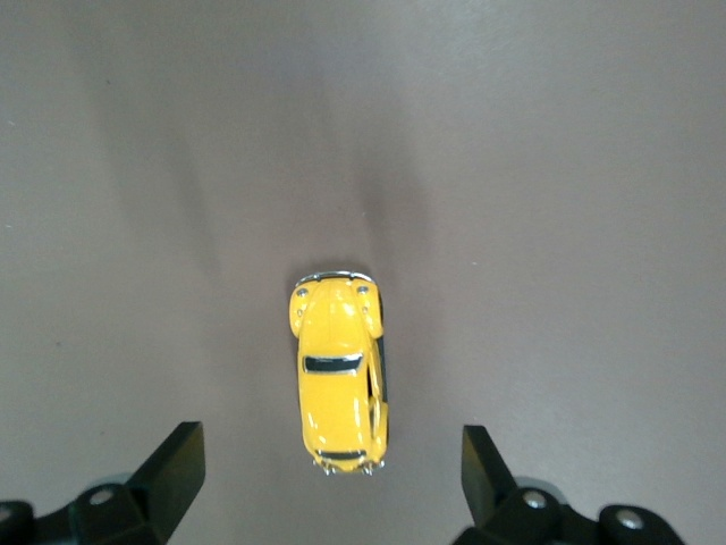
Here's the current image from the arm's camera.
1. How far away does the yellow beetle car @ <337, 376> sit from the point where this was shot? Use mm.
About 206 millimeters.
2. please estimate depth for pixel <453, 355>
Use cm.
About 23.7 centimeters.
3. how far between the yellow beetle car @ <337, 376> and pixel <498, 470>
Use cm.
About 10.1 centimeters.
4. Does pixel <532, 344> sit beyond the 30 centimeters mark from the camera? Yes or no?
No.
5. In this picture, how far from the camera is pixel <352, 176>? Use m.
About 0.226 meters.
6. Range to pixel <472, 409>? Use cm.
About 24.2 centimeters.
